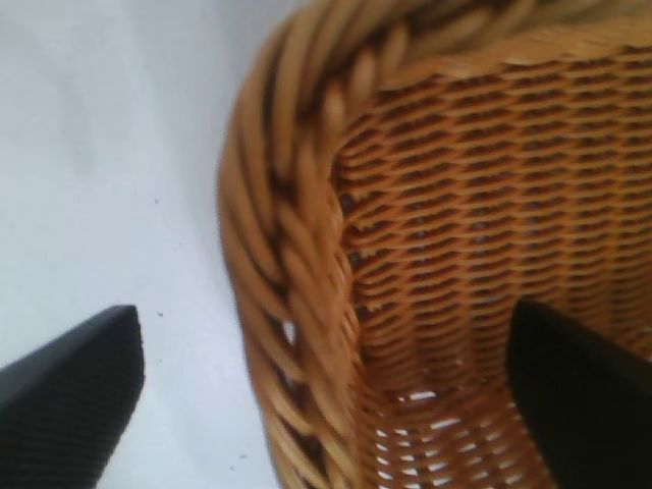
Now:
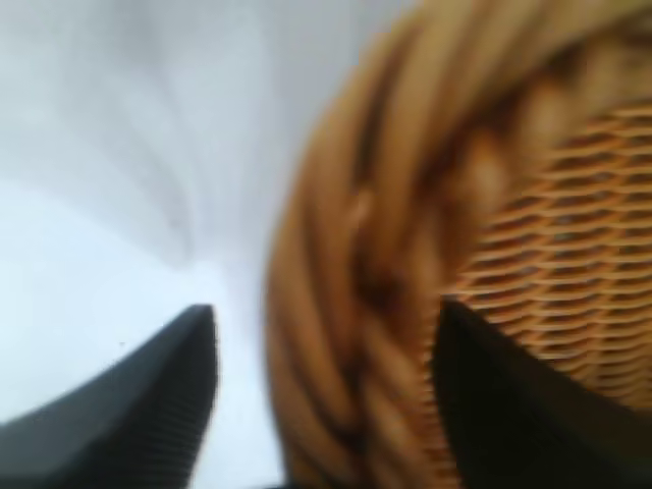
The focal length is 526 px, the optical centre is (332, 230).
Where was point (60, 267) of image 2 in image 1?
[57, 241]
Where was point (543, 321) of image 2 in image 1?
[472, 270]
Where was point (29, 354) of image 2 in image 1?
[33, 319]
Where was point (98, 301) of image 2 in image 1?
[90, 269]
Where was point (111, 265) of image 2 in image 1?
[100, 237]
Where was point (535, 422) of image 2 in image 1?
on the gripper
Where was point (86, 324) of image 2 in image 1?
[81, 291]
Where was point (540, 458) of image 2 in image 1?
on the gripper
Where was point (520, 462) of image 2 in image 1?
on the gripper
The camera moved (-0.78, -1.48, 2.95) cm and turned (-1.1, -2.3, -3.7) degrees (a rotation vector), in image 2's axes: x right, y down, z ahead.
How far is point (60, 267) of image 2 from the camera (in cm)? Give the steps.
Match in image 1: (57, 241)
Lens distortion: small
Corrected for the turn = (57, 241) rotated by (1.1, 2.3, 3.7) degrees = (83, 214)
Parallax in y = 214 - 267 = -53 px
Pixels from centre = 214 - 230 = -16 px
Depth = (focal length · move down - pixels from centre · move ahead) / parallax = (526 · (-1.48) - (-16) · 2.95) / (-53) = (-778.48 - (-47.2)) / (-53) = -731.28 / (-53) = 13.8 cm
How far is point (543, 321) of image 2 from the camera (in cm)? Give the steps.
Match in image 1: (472, 270)
Lens distortion: small
Corrected for the turn = (472, 270) rotated by (1.1, 2.3, 3.7) degrees = (492, 270)
Parallax in x = 492 - 543 = -51 px
Pixels from centre = 492 - 332 = 160 px
Depth = (focal length · move right - pixels from centre · move ahead) / parallax = (526 · (-0.78) - 160 · 2.95) / (-51) = (-410.28 - 472) / (-51) = -882.28 / (-51) = 17.3 cm
